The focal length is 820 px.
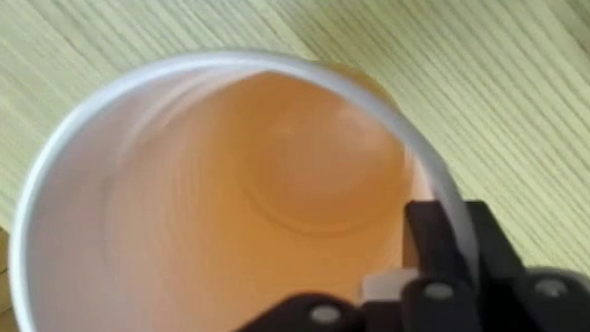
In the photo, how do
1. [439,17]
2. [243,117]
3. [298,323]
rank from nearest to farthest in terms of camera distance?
[298,323] < [243,117] < [439,17]

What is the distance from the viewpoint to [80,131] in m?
0.165

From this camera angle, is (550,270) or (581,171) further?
(581,171)

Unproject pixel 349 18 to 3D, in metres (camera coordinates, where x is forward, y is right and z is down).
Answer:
(0.299, 0.020, -0.054)

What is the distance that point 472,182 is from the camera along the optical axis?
322 mm

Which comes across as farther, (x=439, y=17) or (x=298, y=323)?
(x=439, y=17)

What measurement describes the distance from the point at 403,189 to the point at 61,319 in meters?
0.113

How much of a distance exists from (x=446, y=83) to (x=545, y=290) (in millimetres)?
184

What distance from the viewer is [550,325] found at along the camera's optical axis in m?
0.119

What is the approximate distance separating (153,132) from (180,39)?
4.59 inches

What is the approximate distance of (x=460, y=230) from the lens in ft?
0.496

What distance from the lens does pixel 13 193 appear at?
35.6cm

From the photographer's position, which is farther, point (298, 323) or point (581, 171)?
point (581, 171)

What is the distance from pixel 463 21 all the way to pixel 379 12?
0.030 metres

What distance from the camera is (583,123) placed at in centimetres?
30.5

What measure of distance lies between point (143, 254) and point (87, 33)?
0.444 feet

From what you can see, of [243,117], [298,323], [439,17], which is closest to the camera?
[298,323]

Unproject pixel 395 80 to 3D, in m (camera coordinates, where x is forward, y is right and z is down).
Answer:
(0.307, 0.038, -0.032)

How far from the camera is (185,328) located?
21.3cm

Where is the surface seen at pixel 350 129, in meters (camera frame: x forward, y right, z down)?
(0.258, 0.018, -0.012)

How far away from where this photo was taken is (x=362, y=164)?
259 mm

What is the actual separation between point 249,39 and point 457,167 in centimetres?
9.5

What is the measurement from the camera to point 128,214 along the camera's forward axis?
0.206 meters
